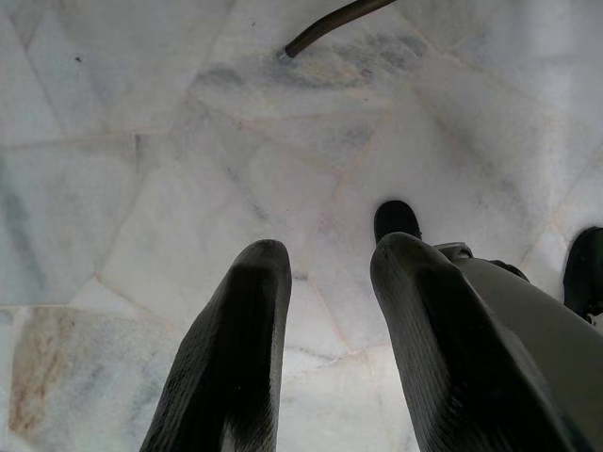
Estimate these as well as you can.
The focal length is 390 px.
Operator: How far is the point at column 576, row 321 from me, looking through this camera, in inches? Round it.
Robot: 6 in
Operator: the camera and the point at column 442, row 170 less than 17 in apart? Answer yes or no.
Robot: no
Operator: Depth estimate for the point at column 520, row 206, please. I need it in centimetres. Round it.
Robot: 61 cm
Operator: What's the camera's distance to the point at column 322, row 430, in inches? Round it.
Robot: 26 in
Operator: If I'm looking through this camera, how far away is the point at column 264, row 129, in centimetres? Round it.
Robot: 67 cm
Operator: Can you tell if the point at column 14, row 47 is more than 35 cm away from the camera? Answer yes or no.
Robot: yes
